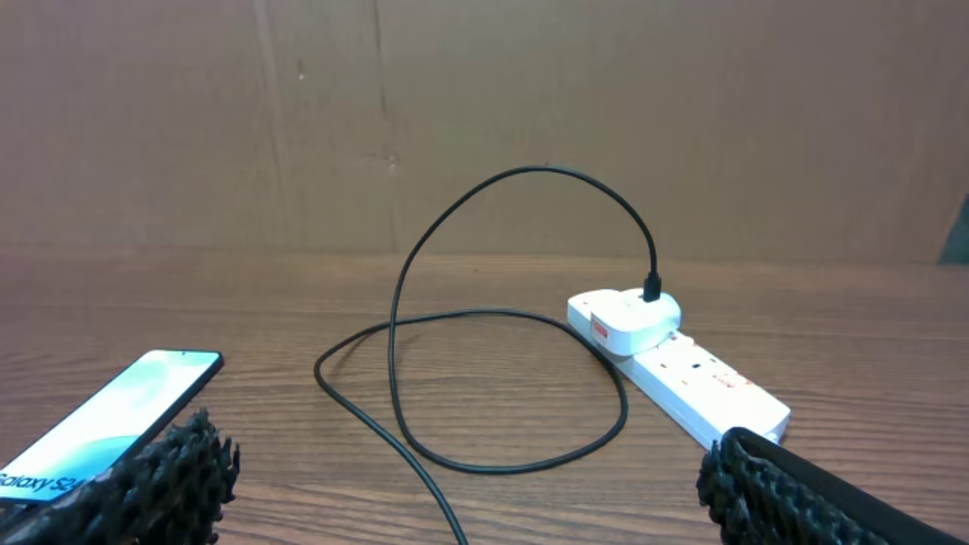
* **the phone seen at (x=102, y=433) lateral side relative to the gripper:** left
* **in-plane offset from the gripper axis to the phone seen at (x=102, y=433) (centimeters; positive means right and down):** (-27.4, 18.1)
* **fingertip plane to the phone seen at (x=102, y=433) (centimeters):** 19.6
